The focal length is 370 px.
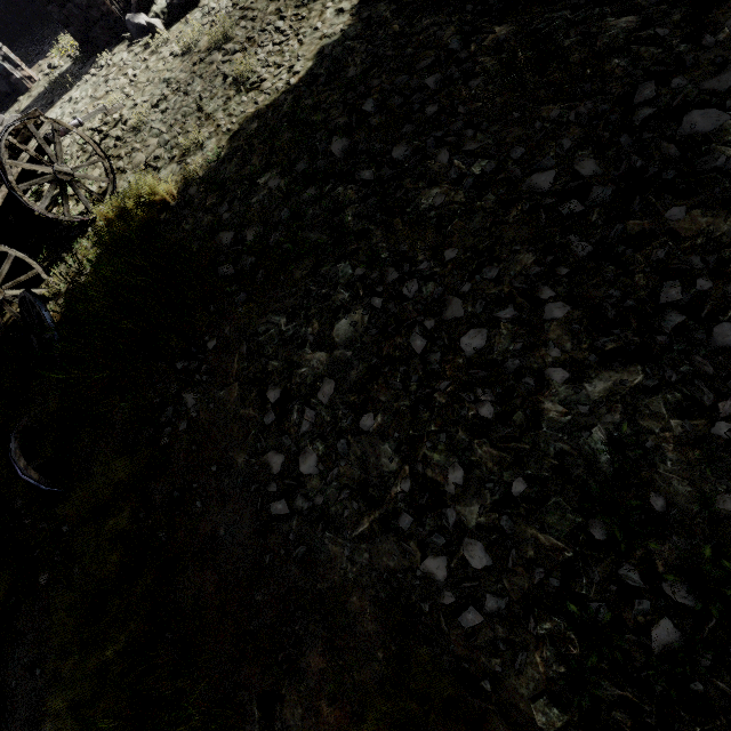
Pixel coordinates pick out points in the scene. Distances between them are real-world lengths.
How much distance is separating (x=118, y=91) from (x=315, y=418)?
753cm

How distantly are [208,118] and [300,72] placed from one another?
145 cm

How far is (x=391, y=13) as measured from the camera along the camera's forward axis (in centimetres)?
446

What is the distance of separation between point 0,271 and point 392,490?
18.0 feet

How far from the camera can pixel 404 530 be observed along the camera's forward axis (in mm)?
2314

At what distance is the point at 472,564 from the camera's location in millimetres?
2092

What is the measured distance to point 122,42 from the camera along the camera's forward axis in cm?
724

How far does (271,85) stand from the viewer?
4.80 metres

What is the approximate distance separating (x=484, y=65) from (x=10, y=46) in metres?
12.9

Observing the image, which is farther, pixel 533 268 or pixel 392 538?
pixel 533 268

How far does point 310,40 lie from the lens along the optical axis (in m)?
4.89

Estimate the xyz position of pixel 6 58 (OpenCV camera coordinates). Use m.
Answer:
(-7.54, -6.43, 7.67)

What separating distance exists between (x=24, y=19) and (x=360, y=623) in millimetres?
15498

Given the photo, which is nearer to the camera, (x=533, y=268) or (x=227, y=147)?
(x=533, y=268)

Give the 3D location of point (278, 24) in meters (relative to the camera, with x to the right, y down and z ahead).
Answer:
(-1.26, -4.92, 5.27)

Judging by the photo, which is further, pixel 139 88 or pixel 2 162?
pixel 139 88

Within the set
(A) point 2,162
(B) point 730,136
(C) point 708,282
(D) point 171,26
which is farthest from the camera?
(D) point 171,26

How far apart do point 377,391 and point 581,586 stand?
1.64m

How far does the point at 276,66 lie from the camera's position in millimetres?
4938

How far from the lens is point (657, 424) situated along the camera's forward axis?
79.8 inches

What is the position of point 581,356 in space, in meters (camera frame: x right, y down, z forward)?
(1.36, -0.05, 2.29)

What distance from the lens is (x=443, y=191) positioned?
317 cm

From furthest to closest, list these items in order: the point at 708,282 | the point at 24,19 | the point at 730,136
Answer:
the point at 24,19 > the point at 730,136 > the point at 708,282
